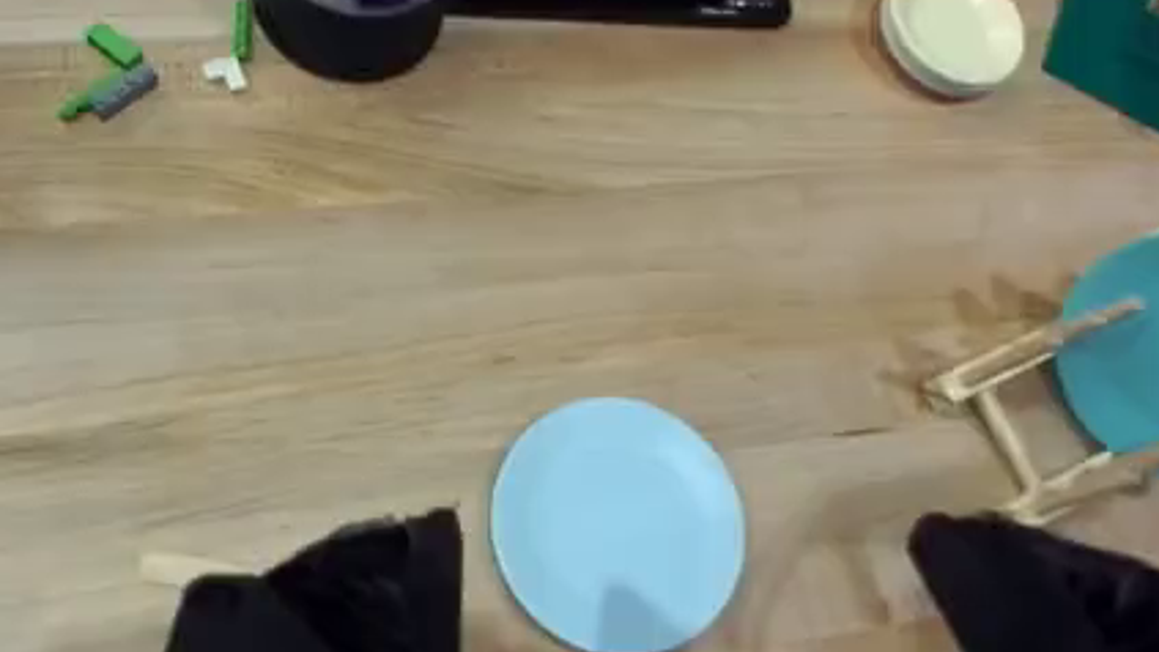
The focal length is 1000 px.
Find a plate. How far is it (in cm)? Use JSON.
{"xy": [615, 505], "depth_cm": 44.2}
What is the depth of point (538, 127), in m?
0.490
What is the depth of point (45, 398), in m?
0.412
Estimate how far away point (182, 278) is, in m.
0.437
